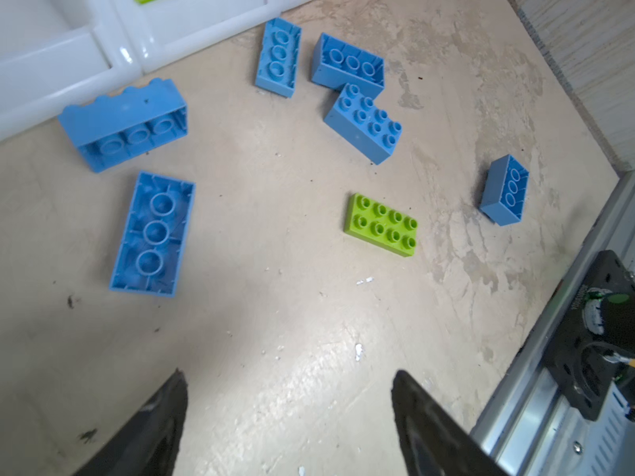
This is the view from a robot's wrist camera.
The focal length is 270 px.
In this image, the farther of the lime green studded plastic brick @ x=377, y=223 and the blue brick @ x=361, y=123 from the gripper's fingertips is the blue brick.
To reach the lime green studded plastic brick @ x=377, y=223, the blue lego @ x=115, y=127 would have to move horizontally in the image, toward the right.
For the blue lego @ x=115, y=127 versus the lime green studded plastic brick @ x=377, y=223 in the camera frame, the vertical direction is up.
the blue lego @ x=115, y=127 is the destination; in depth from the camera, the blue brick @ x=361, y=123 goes closer
